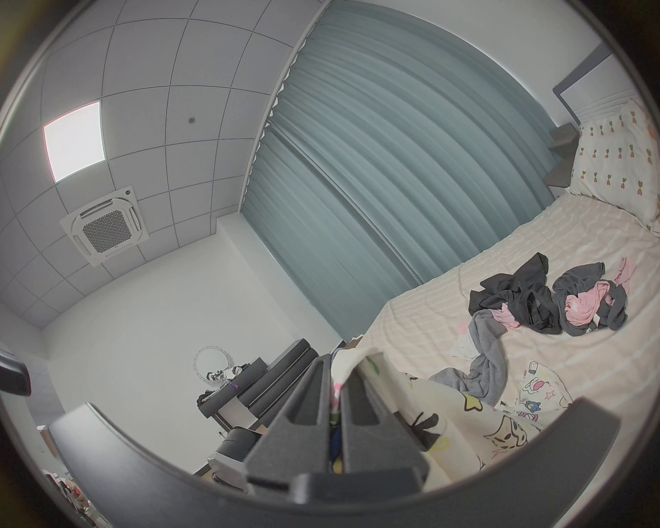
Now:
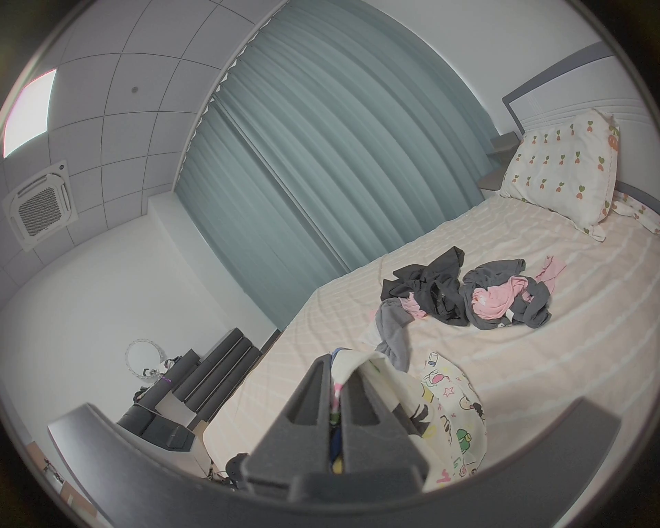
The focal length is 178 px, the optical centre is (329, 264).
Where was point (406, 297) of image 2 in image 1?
[498, 308]
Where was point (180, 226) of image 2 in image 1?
[248, 244]
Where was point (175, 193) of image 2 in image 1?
[242, 214]
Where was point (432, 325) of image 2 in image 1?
[526, 335]
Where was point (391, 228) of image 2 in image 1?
[464, 235]
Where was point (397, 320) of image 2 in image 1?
[492, 332]
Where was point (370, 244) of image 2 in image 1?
[443, 254]
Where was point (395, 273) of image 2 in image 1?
[482, 284]
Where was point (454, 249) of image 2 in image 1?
[538, 255]
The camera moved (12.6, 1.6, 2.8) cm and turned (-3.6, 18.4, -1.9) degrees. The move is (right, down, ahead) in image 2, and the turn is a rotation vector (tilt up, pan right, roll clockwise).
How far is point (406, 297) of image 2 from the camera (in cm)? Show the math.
Same point in image 1: (498, 308)
Lens distortion: too large to triangulate
Estimated depth ~ 59.9 cm
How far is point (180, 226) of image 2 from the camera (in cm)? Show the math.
Same point in image 1: (248, 244)
Lens distortion: too large to triangulate
Estimated depth ~ 213.0 cm
